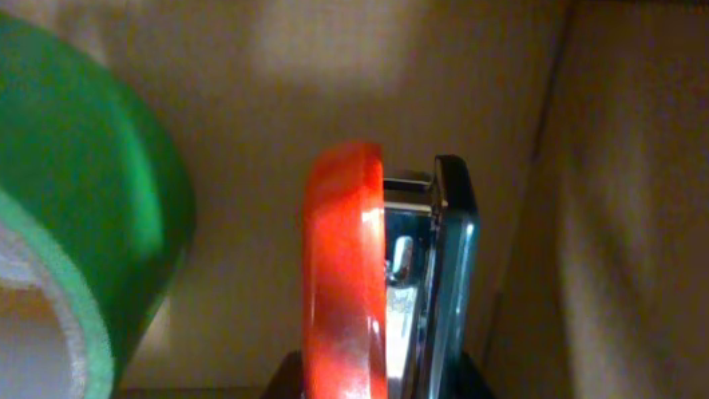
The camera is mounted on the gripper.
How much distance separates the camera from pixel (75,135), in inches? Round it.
3 inches

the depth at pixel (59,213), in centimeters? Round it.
7 centimeters

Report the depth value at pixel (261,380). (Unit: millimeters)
153 millimeters

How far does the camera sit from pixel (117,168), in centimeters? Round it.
9 centimeters

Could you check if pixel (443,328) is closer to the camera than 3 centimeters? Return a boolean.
False

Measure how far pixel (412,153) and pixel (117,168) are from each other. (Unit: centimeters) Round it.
7 centimeters

